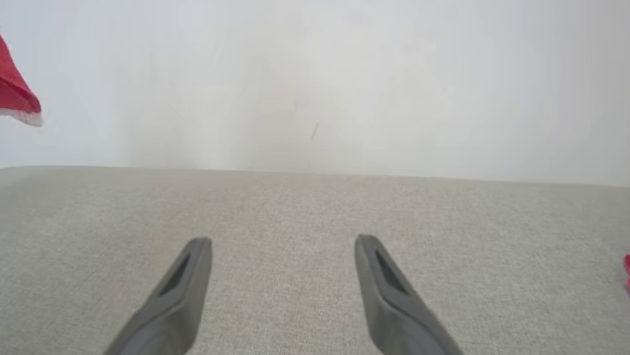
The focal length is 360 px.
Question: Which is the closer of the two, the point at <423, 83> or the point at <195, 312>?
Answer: The point at <195, 312>

